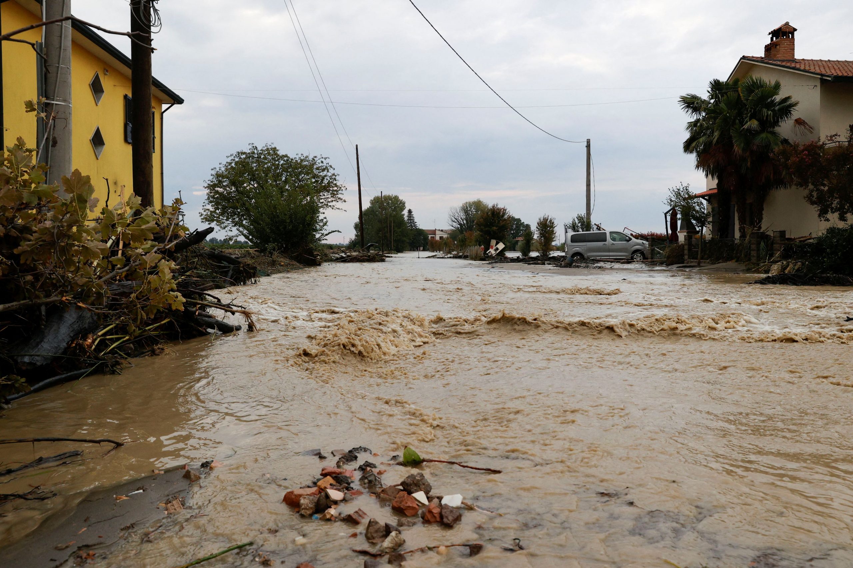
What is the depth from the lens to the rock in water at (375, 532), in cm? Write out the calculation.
Edge pixels: (374, 518), (374, 543)
True size parallel to the image plane ≈ 9.1 cm
Apparent size = 543 − 518 = 25 px
Focal length ≈ 540 px
Depth = focal length × true size / apparent size = 540 × 9.1 / 25 = 196.6 cm
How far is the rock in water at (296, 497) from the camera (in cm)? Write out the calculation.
Edge pixels: (287, 505), (316, 486)
True size parallel to the image plane ≈ 14.2 cm
Apparent size = √((316 − 287)² + (505 − 486)²) = 35 px
Depth = focal length × true size / apparent size = 540 × 14.2 / 35 = 219.1 cm
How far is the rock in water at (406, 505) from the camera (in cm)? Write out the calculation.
Edge pixels: (394, 498), (417, 513)
True size parallel to the image plane ≈ 11.0 cm
Apparent size = √((417 − 394)² + (513 − 498)²) = 27 px
Depth = focal length × true size / apparent size = 540 × 11.0 / 27 = 220.0 cm
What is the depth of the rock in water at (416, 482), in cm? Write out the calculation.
Edge pixels: (400, 484), (430, 484)
True size parallel to the image plane ≈ 13.2 cm
Apparent size = 430 − 400 = 30 px
Depth = focal length × true size / apparent size = 540 × 13.2 / 30 = 237.6 cm
